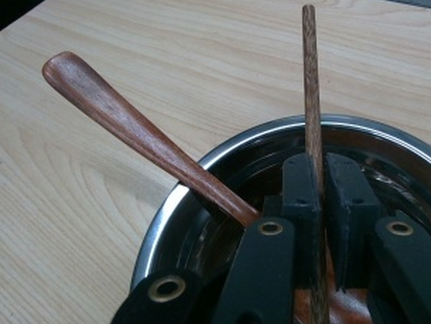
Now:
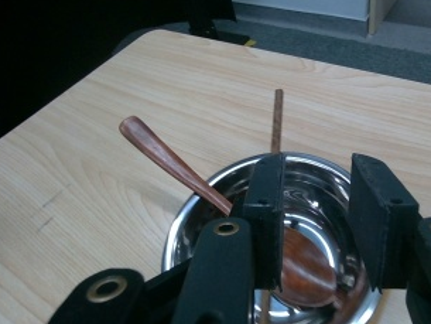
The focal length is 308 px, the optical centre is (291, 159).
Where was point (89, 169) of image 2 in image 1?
[30, 139]
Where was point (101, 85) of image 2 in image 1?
[46, 25]
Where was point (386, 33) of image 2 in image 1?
out of view
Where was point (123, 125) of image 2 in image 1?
[49, 67]
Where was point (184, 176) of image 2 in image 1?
[161, 153]
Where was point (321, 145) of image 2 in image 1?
[358, 104]
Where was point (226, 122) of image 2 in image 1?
[221, 73]
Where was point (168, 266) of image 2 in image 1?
hidden
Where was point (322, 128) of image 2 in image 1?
[357, 81]
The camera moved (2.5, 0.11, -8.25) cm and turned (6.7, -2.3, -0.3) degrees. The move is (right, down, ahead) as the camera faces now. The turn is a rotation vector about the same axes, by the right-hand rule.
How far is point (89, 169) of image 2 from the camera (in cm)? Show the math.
Match in image 1: (30, 139)
Lens distortion: small
With the camera's turn undone = (30, 139) rotated by (-6.7, 2.3, 0.3) degrees = (51, 174)
Shift in x = 51 - 89 = -38 px
Pixels from centre = 51 - 291 = -240 px
Depth = (focal length · move right - pixels from centre · move ahead) / shift = (308 · 2.5 - (-240) · (-8.25)) / (-38) = (770 - 1980) / (-38) = -1210 / (-38) = 31.8 cm
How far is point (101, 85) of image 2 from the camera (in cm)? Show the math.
Match in image 1: (46, 25)
Lens distortion: small
With the camera's turn undone = (46, 25) rotated by (-6.7, 2.3, 0.3) degrees = (76, 68)
Shift in x = 76 - 101 = -25 px
Pixels from centre = 76 - 291 = -215 px
Depth = (focal length · move right - pixels from centre · move ahead) / shift = (308 · 2.5 - (-215) · (-8.25)) / (-25) = (770 - 1773.75) / (-25) = -1003.75 / (-25) = 40.1 cm
